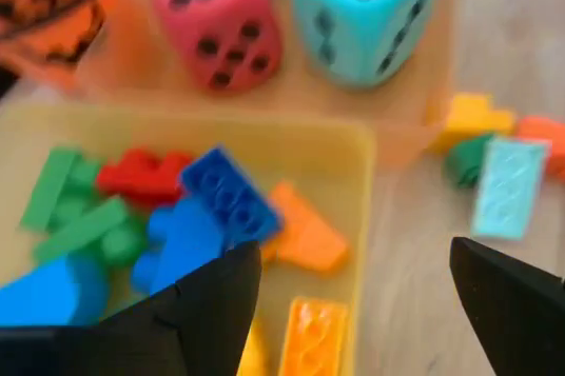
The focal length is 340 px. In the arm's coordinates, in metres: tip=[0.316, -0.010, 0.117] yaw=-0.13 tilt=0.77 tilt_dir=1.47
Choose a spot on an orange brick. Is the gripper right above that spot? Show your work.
Orange brick: at (317, 336)
Going straight down, the gripper lands at: (344, 298)
Error right in the picture ≈ -0.016 m
Error up in the picture ≈ -0.024 m
Picture right, in the arm's axes = (cos(yaw), sin(yaw)) = (cos(-0.13), sin(-0.13)) = (0.992, -0.130)
Picture up, in the arm's axes = (-sin(yaw), cos(yaw)) = (0.130, 0.992)
Move = error right × picture right + error up × picture up = -0.016 × (0.992, -0.130) + (-0.024) × (0.130, 0.992) = (-0.019, -0.022) m
Target = tip + move = (0.316, -0.010) + (-0.019, -0.022) = (0.297, -0.032) m
Distance to move = √((-0.019)² + (-0.022)²) = 0.029 m
Lined up (within 0.02 m)? 0.029 ≥ 0.02, so no
